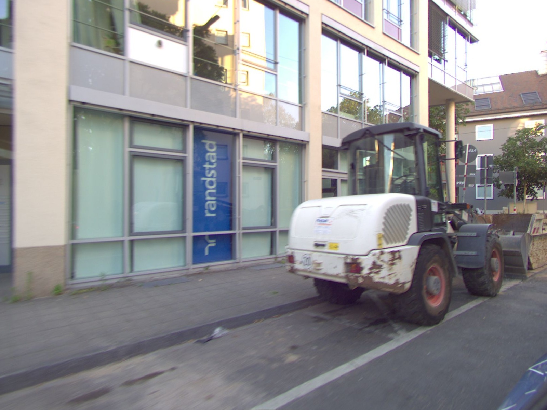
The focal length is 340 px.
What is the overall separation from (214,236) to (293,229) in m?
3.33

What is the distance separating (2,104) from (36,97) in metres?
1.07

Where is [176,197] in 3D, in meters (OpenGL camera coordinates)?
(-2.05, 0.15, -7.11)

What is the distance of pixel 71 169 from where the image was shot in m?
5.64

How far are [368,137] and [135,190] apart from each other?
4401 millimetres

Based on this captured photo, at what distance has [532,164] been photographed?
85.6 feet

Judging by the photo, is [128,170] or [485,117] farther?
[485,117]

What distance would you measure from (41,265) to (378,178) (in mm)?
5290

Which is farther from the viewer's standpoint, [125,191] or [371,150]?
[125,191]

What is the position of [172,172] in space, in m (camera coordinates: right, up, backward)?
(-2.12, 0.65, -7.04)

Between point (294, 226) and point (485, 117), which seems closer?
point (294, 226)

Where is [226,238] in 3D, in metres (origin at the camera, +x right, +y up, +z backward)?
(-1.09, -0.75, -7.90)

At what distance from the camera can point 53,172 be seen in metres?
5.33

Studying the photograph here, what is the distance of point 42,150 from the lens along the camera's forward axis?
206 inches

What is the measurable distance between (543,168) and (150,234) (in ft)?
103

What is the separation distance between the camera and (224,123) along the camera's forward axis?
7430 millimetres

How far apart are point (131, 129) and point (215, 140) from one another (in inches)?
77.9

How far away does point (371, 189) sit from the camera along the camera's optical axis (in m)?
4.98

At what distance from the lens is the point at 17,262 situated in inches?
196

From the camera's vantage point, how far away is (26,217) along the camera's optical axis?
5.11 meters

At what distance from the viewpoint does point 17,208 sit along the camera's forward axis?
500 centimetres

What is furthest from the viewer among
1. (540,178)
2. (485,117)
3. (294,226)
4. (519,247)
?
(485,117)

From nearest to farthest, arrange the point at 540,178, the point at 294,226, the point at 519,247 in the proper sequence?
the point at 294,226
the point at 519,247
the point at 540,178
